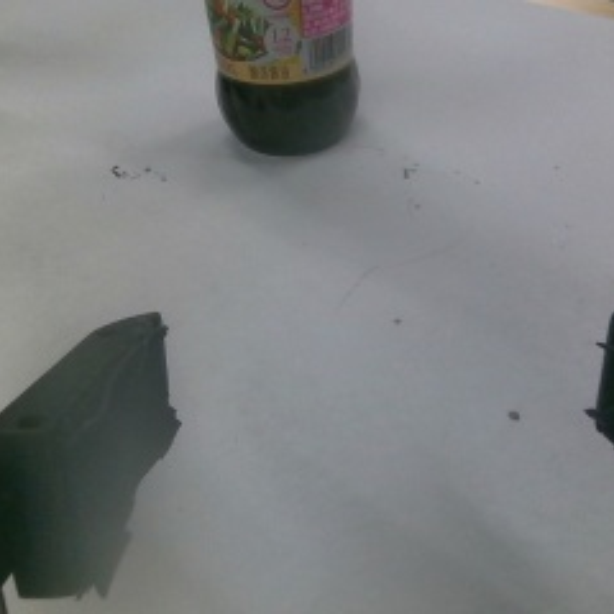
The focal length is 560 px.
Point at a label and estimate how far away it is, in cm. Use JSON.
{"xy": [282, 39], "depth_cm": 21.4}
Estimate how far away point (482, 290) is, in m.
0.187
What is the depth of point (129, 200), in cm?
23.7
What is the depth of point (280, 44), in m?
0.216
